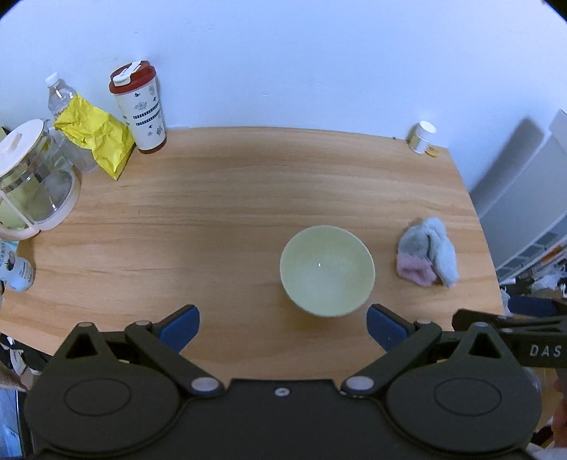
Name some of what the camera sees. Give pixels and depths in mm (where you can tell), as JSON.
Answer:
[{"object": "water bottle", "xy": [60, 94]}, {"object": "red-lidded tumbler", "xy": [139, 106], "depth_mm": 362}, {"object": "pale green bowl", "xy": [327, 271]}, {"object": "glass jug", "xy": [32, 180]}, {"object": "wooden table", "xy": [213, 198], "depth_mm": 419}, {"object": "yellow bag", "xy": [97, 136], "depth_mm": 368}]

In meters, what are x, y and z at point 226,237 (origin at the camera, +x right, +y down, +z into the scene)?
(-0.080, 0.000, 0.387)

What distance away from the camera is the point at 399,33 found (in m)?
0.311

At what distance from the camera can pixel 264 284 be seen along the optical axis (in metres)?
0.357

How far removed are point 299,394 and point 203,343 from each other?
0.293 metres

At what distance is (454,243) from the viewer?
0.402 m

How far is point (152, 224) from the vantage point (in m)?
0.390

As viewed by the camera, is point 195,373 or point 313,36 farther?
point 313,36

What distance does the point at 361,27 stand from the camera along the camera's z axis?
1.028 ft

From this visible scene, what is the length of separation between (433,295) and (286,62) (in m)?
0.456

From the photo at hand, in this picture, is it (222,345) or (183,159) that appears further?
(183,159)

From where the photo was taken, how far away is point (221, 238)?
1.268 ft

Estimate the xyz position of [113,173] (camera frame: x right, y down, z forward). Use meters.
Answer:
(-0.312, -0.120, 0.412)

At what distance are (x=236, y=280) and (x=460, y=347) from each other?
31.5 centimetres

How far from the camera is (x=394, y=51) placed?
34.5 cm

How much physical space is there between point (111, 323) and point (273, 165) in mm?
375

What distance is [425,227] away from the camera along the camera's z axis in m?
0.360

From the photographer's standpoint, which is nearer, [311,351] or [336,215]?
[311,351]
